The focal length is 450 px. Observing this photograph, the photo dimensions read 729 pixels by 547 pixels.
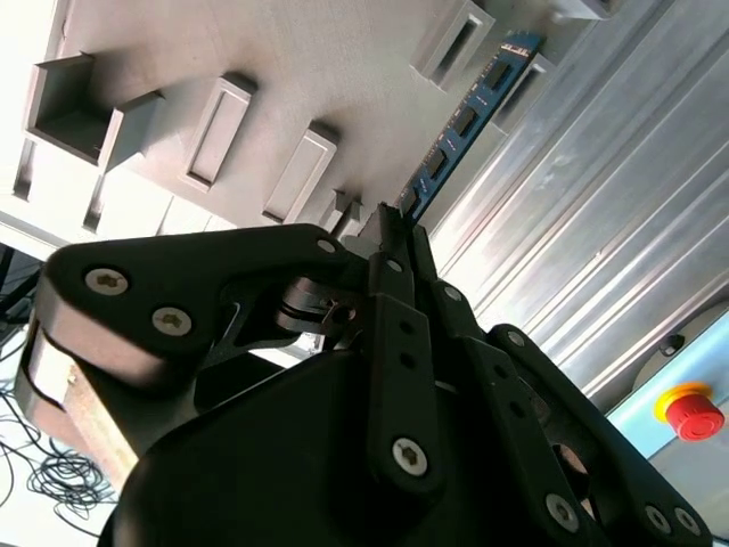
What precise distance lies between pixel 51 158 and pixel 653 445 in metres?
0.423

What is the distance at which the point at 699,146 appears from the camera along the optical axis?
245mm

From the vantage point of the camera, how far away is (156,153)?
0.787 ft

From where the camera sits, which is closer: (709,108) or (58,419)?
(58,419)

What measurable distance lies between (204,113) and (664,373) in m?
0.311

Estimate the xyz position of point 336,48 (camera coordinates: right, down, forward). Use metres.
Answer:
(-0.013, -0.105, 0.214)

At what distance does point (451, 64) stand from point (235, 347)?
0.532 ft

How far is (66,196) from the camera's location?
0.852 ft

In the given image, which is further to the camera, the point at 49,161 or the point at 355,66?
the point at 49,161

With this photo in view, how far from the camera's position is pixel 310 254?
0.111 m

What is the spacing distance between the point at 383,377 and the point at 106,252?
0.055 m

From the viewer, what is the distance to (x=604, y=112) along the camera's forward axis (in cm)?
23.5

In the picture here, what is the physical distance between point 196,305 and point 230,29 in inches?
7.00

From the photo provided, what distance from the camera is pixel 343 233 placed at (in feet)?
0.806

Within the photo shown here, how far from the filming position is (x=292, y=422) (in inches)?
2.78

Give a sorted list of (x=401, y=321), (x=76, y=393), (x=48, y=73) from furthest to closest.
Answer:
(x=48, y=73)
(x=401, y=321)
(x=76, y=393)

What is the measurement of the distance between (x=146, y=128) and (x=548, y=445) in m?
0.230

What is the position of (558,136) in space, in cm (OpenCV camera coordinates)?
(10.5, -7.2, 24.1)

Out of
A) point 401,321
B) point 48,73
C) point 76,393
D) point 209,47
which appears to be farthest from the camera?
point 209,47

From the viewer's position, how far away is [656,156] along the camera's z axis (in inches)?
9.74

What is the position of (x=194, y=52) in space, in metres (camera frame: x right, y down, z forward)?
(-0.081, -0.104, 0.214)

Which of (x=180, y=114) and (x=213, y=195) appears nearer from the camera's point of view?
(x=180, y=114)

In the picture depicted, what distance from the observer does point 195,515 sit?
0.053 meters
